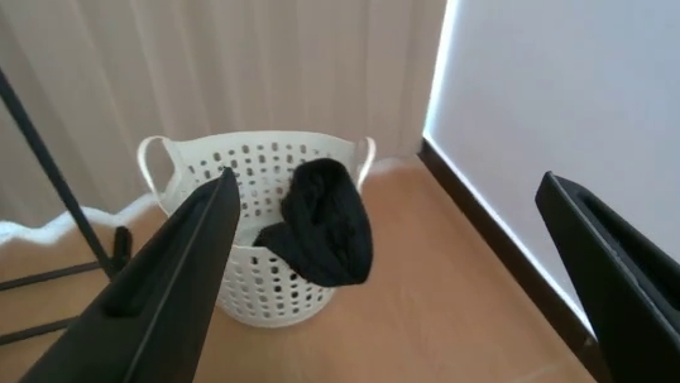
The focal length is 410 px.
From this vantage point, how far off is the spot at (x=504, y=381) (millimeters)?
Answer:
852 millimeters
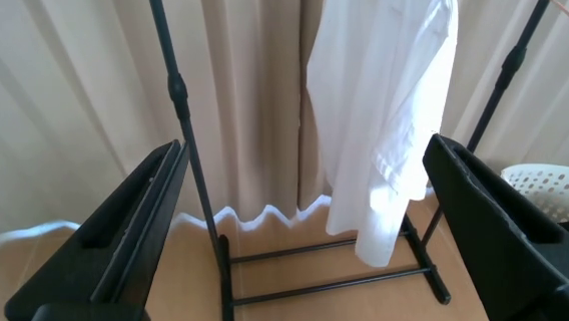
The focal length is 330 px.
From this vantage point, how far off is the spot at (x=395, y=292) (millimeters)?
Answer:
1181 millimeters
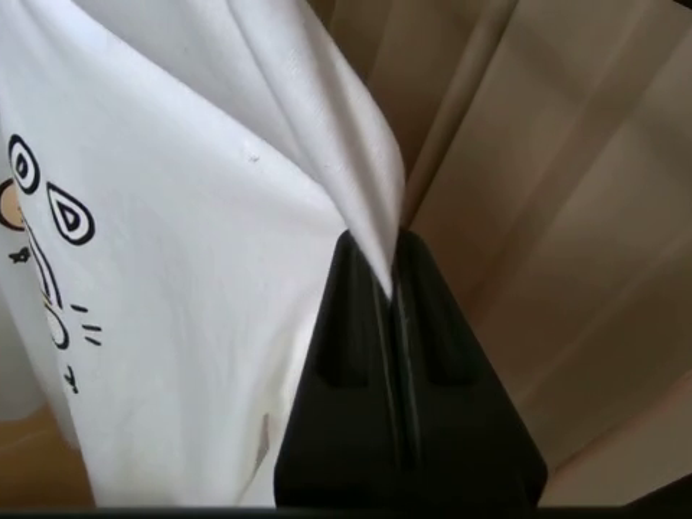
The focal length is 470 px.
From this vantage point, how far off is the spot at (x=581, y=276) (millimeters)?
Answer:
609 millimeters
